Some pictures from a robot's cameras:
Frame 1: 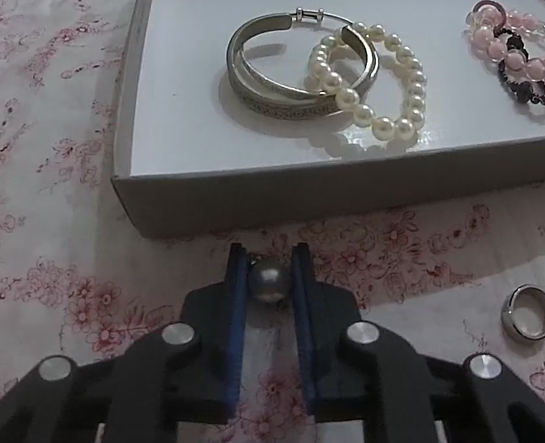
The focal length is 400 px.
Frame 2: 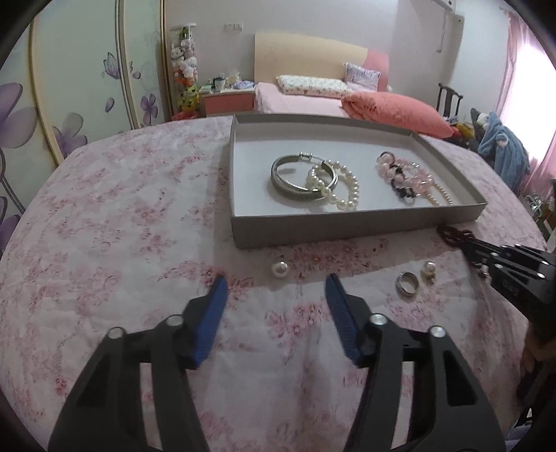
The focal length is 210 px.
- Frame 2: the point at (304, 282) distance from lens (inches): 5.8
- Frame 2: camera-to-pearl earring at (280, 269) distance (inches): 5.8
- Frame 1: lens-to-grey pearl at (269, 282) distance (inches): 4.7
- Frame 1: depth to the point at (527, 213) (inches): 5.6
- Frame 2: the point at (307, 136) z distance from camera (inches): 11.6
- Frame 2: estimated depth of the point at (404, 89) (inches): 75.1
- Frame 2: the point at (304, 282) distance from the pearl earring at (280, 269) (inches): 0.8
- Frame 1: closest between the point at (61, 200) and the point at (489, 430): point at (489, 430)
